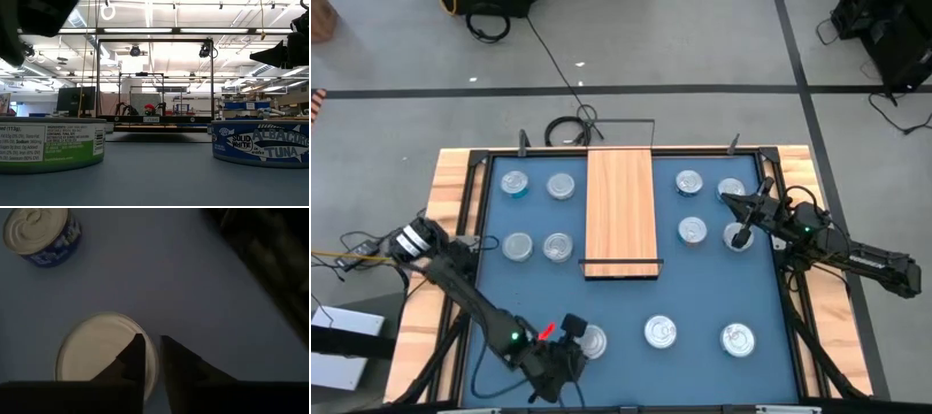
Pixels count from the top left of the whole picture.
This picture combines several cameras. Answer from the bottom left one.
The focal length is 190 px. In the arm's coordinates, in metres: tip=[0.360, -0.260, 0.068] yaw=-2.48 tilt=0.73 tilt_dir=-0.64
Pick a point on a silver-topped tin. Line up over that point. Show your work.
Silver-topped tin: at (37, 230)
Going straight down, the gripper lands at: (165, 356)
Error right in the image ≈ -0.133 m
Error up in the image ≈ 0.140 m
Image right, in the arm's axes = (cos(yaw), sin(yaw)) = (cos(-2.48), sin(-2.48)) = (-0.789, -0.614)
Image up, in the arm's axes = (-sin(yaw), cos(yaw)) = (0.614, -0.789)
Move = error right × image right + error up × image up = -0.133 × (-0.789, -0.614) + 0.140 × (0.614, -0.789) = (0.191, -0.029) m
New position = tip + move = (0.360, -0.260) + (0.191, -0.029) = (0.551, -0.289) m
Length of the move = √(0.191² + (-0.029)²) = 0.193 m
Lined up before moving (within 0.02 m)? 0.193 ≥ 0.02, so no
